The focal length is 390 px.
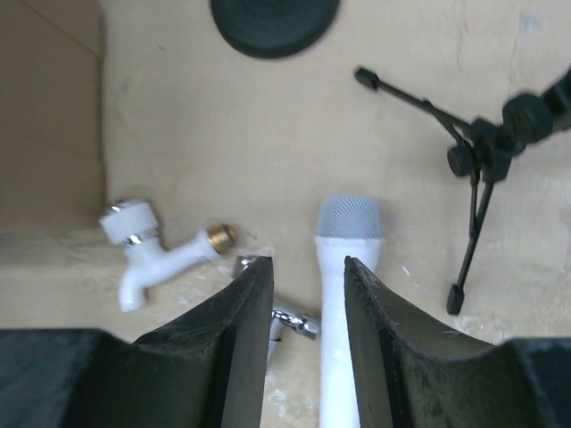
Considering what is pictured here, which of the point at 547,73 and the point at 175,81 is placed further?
the point at 175,81

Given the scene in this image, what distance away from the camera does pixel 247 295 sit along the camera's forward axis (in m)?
0.10

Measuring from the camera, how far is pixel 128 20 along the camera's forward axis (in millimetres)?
352

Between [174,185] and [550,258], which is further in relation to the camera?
[174,185]

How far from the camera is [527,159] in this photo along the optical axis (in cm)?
28.2

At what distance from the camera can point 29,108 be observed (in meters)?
0.26

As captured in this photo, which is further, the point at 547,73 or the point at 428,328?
the point at 547,73

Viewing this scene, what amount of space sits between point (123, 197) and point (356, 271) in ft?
0.89

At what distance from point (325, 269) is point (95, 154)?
0.21 meters

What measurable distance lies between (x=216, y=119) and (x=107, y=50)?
0.399 feet

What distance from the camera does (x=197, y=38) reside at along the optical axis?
0.34 m

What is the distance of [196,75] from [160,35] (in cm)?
5.1

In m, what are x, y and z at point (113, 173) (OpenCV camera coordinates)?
(-0.148, -0.035, 0.344)

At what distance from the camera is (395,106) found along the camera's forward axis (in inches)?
11.95

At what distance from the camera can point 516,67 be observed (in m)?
0.29

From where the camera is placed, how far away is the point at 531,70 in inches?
11.25

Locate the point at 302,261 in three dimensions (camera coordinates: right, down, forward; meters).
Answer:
(0.014, 0.038, 0.309)
